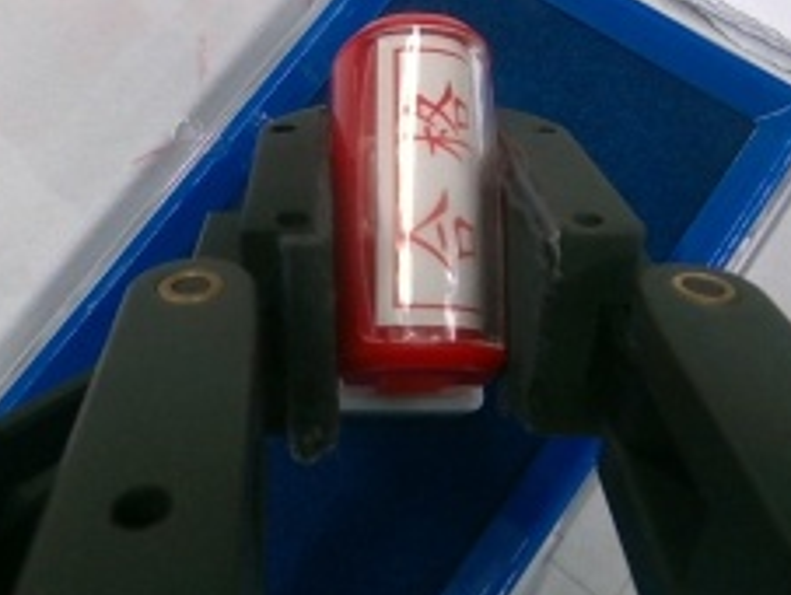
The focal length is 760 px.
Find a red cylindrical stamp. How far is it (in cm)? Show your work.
Pixel: (418, 204)
Opposite edges: (409, 15), (424, 389)
Size in the image = √((424 - 409)² + (389 - 15)²) = 374 px
Real size ≈ 5.1 cm
Distance = focal length · real size / size in the image = 760 · 5.1 / 374 = 10.4 cm
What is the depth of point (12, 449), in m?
0.071
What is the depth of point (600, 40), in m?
0.135
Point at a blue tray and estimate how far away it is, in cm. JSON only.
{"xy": [411, 519], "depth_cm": 11.6}
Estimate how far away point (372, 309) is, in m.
0.094
